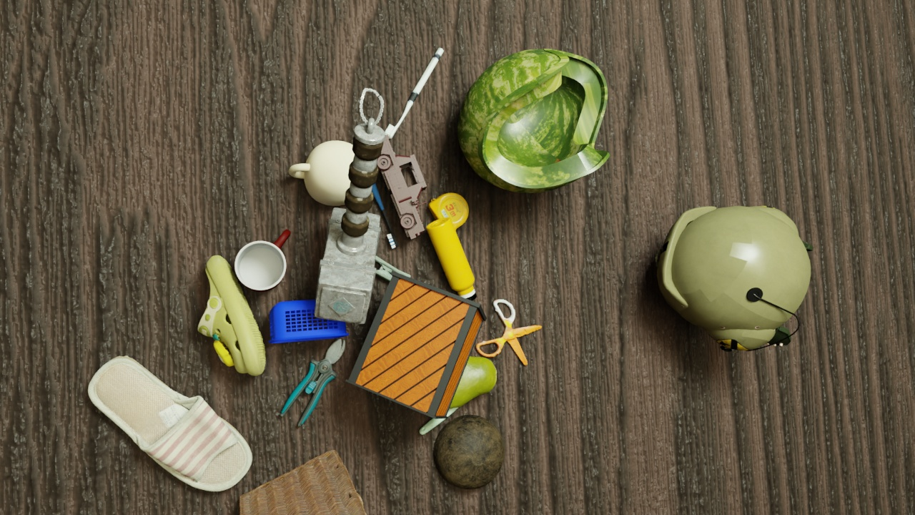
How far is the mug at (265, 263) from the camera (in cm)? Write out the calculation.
Opposite edges: (288, 229), (243, 285)
Real span parallel to the image plane ≈ 10.9 cm
Span in the image = √((288 - 243)² + (285 - 229)²) = 72 px
Focal length ≈ 660 px
Depth = focal length × real span / span in the image = 660 × 10.9 / 72 = 99.9 cm
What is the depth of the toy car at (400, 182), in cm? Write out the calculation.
Opposite edges: (387, 137), (423, 231)
Real span parallel to the image plane ≈ 16.4 cm
Span in the image = √((423 - 387)² + (231 - 137)²) = 101 px
Depth = focal length × real span / span in the image = 660 × 16.4 / 101 = 107.2 cm
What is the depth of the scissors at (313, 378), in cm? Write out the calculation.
Opposite edges: (344, 339), (280, 416)
Real span parallel to the image plane ≈ 15.7 cm
Span in the image = √((344 - 280)² + (416 - 339)²) = 100 px
Depth = focal length × real span / span in the image = 660 × 15.7 / 100 = 103.6 cm
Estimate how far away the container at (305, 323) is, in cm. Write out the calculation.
Opposite edges: (269, 329), (345, 323)
Real span parallel to the image plane ≈ 11.7 cm
Span in the image = √((345 - 269)² + (329 - 323)²) = 76 px
Depth = focal length × real span / span in the image = 660 × 11.7 / 76 = 101.6 cm
